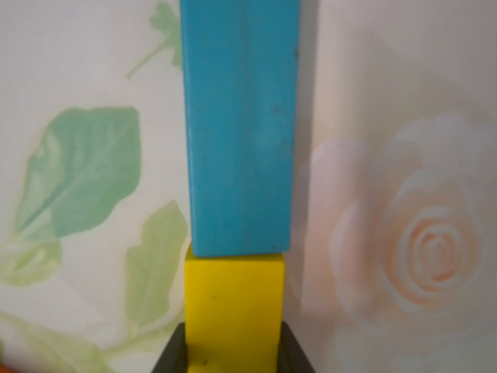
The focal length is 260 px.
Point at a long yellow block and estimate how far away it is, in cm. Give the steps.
Location: (234, 288)
Opposite edges: (185, 326), (280, 326)
Apparent span = 280 − 185 = 95 px
Real span ≈ 2.9 cm
Depth = focal length × real span ÷ apparent span = 260 × 2.9 ÷ 95 = 7.9 cm
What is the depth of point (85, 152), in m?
0.082
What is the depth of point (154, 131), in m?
0.081
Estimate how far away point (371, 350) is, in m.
0.106
